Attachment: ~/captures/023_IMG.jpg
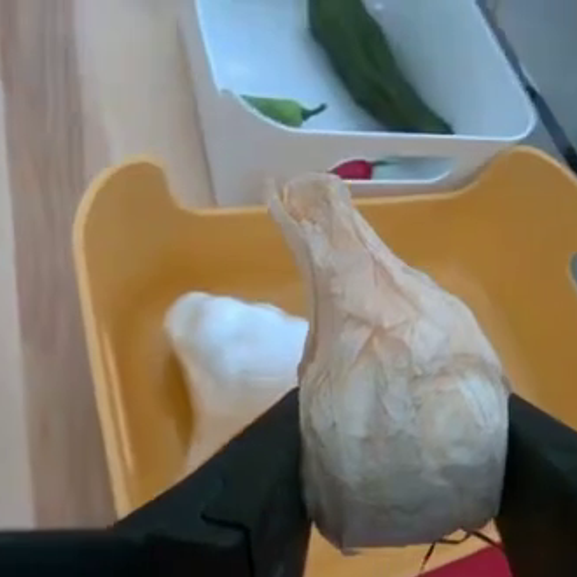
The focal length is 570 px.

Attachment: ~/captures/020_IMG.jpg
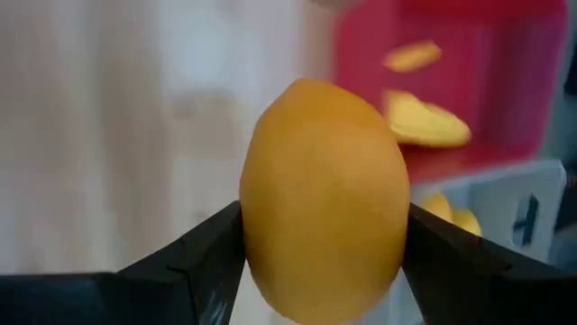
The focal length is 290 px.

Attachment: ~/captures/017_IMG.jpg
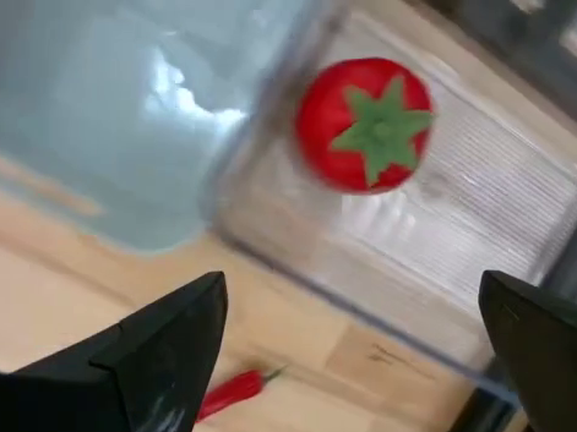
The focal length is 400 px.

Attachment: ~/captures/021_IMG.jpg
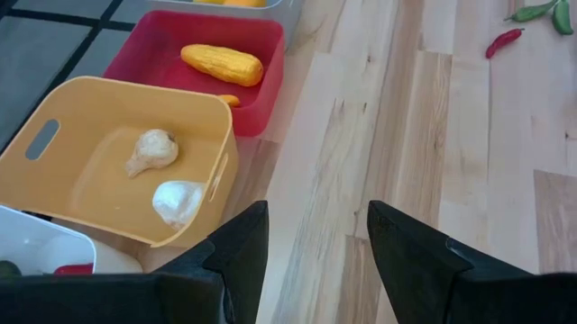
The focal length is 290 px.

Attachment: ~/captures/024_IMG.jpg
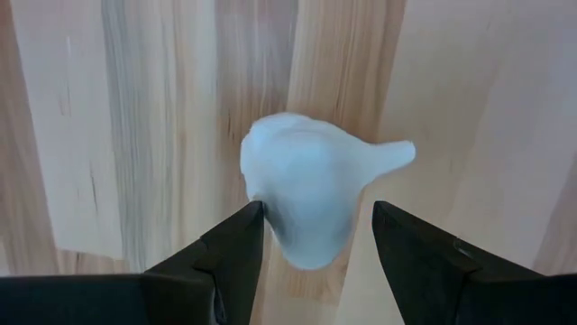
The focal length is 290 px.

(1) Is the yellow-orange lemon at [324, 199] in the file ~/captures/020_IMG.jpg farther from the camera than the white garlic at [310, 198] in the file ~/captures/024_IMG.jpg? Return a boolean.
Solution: False
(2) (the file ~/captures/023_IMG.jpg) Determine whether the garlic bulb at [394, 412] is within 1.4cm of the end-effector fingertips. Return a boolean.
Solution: False
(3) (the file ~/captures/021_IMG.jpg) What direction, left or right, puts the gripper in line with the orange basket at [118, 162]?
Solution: left
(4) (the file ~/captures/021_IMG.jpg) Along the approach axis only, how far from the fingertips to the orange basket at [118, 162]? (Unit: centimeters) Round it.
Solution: 23
